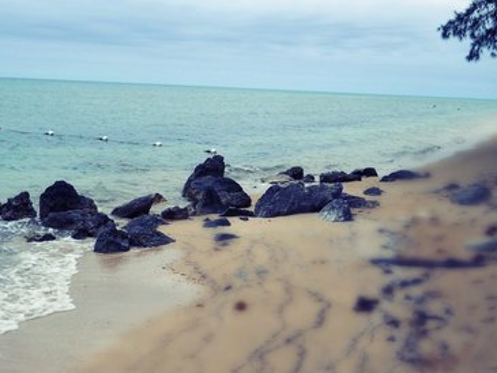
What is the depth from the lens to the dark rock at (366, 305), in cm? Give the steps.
Edge pixels: (354, 304), (378, 304)
True span across the view ≈ 33.2 cm
Span in pixels = 378 − 354 = 24 px
Focal length ≈ 550 px
Depth = focal length × true span ÷ span in pixels = 550 × 33.2 ÷ 24 = 760.8 cm
